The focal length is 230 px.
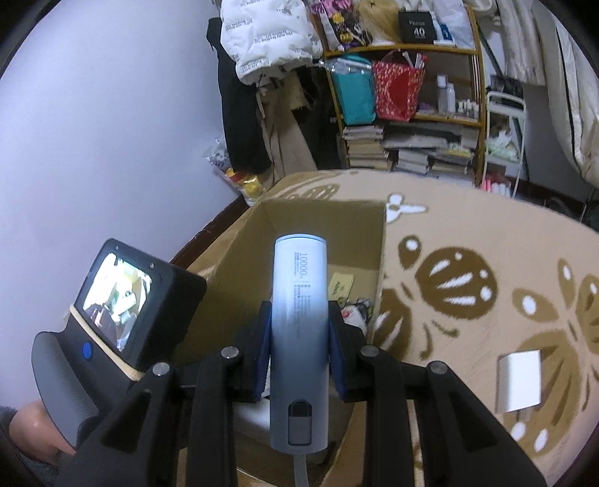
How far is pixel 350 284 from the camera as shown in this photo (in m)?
0.276

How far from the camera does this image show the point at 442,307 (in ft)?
0.743

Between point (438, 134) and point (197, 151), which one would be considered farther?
point (197, 151)

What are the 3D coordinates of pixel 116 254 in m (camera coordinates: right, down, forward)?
(-0.111, 0.003, 0.107)

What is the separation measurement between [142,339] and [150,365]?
0.013 metres

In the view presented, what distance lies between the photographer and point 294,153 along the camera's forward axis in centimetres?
106.3

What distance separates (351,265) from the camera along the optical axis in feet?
0.962

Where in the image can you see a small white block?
[519,382]

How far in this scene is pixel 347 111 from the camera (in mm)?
869

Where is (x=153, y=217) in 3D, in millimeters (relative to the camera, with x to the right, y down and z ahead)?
(-701, -148, 943)

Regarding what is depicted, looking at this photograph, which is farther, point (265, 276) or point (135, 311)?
point (265, 276)

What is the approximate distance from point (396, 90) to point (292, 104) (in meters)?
0.476

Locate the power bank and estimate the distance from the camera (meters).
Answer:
[300,300], 0.105 meters

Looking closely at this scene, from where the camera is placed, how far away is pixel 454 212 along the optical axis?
325 mm

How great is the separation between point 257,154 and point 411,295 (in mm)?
972

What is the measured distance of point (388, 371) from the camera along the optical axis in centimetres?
6.5

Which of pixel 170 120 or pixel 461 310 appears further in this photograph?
pixel 170 120

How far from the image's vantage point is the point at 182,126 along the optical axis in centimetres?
91.0

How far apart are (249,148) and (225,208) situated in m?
0.430
